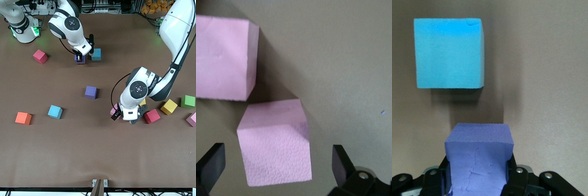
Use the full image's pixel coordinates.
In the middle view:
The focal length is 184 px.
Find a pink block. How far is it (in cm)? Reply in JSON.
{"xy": [275, 141], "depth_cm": 15.3}
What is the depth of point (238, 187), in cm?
24.3
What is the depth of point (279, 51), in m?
0.199
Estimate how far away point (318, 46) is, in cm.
19.9
